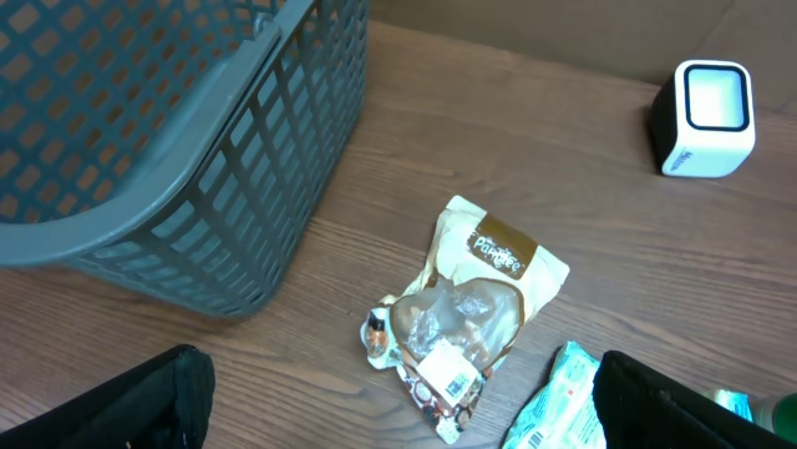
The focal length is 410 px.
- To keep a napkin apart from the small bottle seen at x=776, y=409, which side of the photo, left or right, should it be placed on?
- left
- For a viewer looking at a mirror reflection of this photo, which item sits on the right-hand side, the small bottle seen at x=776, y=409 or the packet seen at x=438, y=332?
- the packet
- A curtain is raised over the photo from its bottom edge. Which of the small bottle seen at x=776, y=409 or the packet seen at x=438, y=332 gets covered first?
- the small bottle
